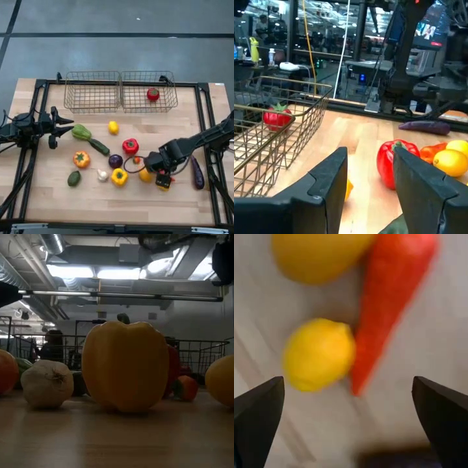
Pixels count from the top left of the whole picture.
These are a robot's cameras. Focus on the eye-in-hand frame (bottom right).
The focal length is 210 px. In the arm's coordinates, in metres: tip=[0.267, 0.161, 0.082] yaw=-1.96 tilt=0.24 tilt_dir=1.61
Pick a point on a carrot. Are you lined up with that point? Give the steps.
Carrot: pixel (391, 299)
Going straight down, the gripper lands at: (364, 335)
Offset right in the picture ≈ 0.016 m
Offset up in the picture ≈ 0.032 m
Picture right, in the arm's axes = (cos(yaw), sin(yaw)) = (cos(-1.96), sin(-1.96)) = (-0.379, -0.925)
Picture up, in the arm's axes = (-sin(yaw), cos(yaw)) = (0.925, -0.379)
Move = offset right × picture right + offset up × picture up = 0.016 × (-0.379, -0.925) + 0.032 × (0.925, -0.379) = (0.024, -0.027) m
Target = tip + move = (0.267, 0.161) + (0.024, -0.027) = (0.291, 0.134) m
Length of the move = √(0.024² + (-0.027)²) = 0.036 m
Lined up (within 0.02 m)? 0.036 ≥ 0.02, so no
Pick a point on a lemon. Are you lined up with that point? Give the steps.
Lemon: pixel (317, 354)
Going straight down, the gripper lands at: (364, 335)
Offset right in the picture ≈ -0.034 m
Offset up in the picture ≈ -0.012 m
Picture right, in the arm's axes = (cos(yaw), sin(yaw)) = (cos(-1.96), sin(-1.96)) = (-0.379, -0.925)
Picture up, in the arm's axes = (-sin(yaw), cos(yaw)) = (0.925, -0.379)
Move = offset right × picture right + offset up × picture up = -0.034 × (-0.379, -0.925) + (-0.012) × (0.925, -0.379) = (0.002, 0.036) m
Target = tip + move = (0.267, 0.161) + (0.002, 0.036) = (0.269, 0.197) m
Length of the move = √(0.002² + 0.036²) = 0.036 m
Lined up (within 0.02 m)? 0.036 ≥ 0.02, so no
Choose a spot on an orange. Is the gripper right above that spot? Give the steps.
Orange: pixel (316, 254)
Going straight down, the gripper lands at: (364, 335)
Offset right in the picture ≈ -0.030 m
Offset up in the picture ≈ 0.061 m
Picture right, in the arm's axes = (cos(yaw), sin(yaw)) = (cos(-1.96), sin(-1.96)) = (-0.379, -0.925)
Picture up, in the arm's axes = (-sin(yaw), cos(yaw)) = (0.925, -0.379)
Move = offset right × picture right + offset up × picture up = -0.030 × (-0.379, -0.925) + 0.061 × (0.925, -0.379) = (0.068, 0.005) m
Target = tip + move = (0.267, 0.161) + (0.068, 0.005) = (0.335, 0.166) m
Length of the move = √(0.068² + 0.005²) = 0.068 m
Lined up (within 0.02 m)? 0.068 ≥ 0.02, so no
